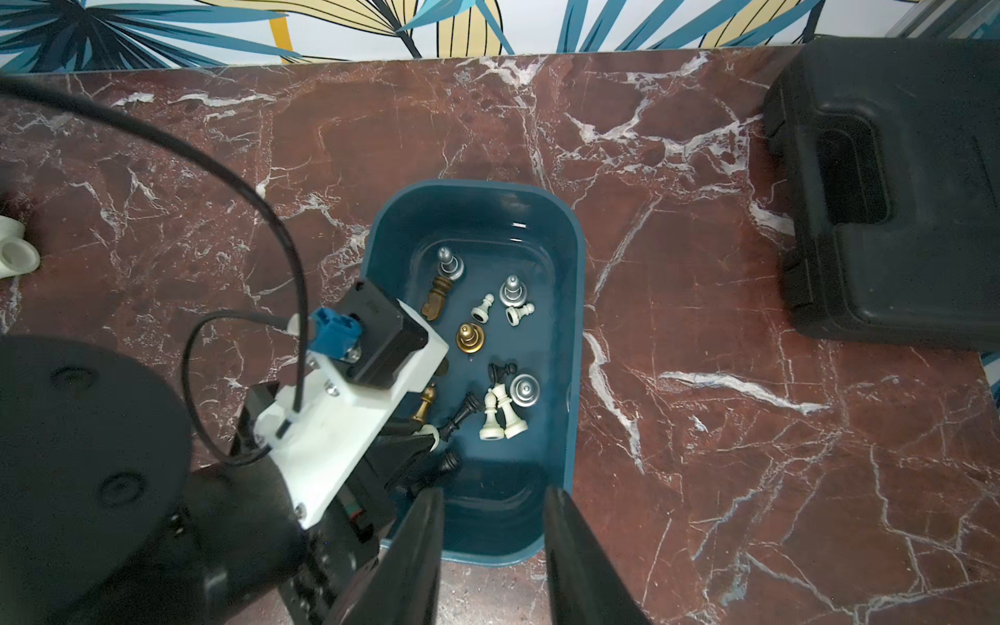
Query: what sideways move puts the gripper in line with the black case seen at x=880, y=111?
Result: 0.298 metres right
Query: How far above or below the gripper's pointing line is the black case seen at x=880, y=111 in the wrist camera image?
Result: 0.093 metres up
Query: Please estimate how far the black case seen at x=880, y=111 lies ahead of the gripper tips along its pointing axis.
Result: 0.245 metres
